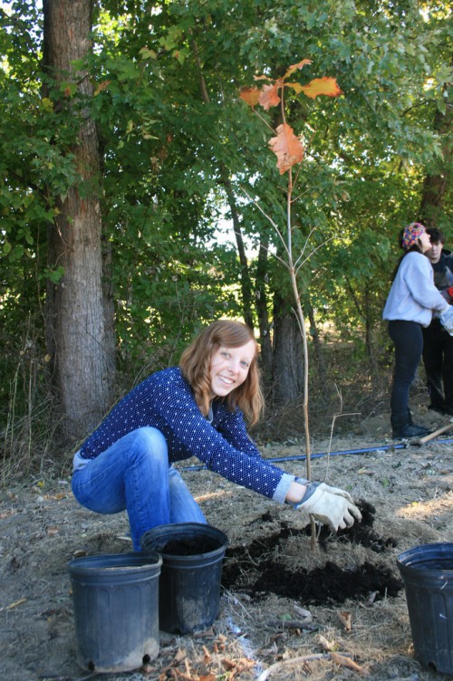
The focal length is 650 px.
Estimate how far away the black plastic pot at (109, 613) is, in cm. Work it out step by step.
Edges: (115, 554), (115, 674)
Physical span ~ 37.8 cm
Apparent span = 674 - 554 = 120 px
Depth = focal length * physical span / apparent span = 650 * 37.8 / 120 = 204.7 cm
